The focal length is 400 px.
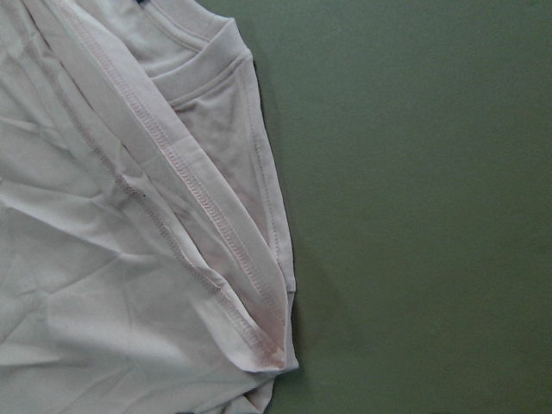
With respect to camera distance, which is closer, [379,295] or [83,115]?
[379,295]

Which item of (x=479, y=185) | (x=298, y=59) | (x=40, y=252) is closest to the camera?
(x=479, y=185)

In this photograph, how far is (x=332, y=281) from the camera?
0.215 metres

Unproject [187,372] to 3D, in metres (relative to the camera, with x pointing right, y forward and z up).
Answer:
(-0.053, 0.238, -0.099)

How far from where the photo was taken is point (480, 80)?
193 mm

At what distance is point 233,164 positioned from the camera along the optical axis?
226mm

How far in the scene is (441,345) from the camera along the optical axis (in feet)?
0.662

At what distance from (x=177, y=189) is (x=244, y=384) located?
0.119 m

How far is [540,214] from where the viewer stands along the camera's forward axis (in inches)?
7.43

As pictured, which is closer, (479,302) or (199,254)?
(479,302)

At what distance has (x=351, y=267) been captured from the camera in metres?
0.212

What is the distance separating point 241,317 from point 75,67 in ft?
0.596

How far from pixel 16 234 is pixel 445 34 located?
28.2 cm

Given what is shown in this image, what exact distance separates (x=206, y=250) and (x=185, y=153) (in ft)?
0.191

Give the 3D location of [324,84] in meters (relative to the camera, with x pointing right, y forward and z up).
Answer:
(0.025, 0.212, 0.064)

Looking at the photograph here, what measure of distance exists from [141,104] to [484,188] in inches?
7.57

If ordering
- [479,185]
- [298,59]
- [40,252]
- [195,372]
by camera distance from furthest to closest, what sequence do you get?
1. [40,252]
2. [195,372]
3. [298,59]
4. [479,185]

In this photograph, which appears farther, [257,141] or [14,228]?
[14,228]

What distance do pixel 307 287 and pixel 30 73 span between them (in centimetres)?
22.0

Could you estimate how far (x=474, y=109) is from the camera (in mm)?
194

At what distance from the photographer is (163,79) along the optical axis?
0.769 ft

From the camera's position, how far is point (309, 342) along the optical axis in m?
0.219

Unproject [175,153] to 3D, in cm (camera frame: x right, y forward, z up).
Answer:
(-5.9, 23.4, 3.1)
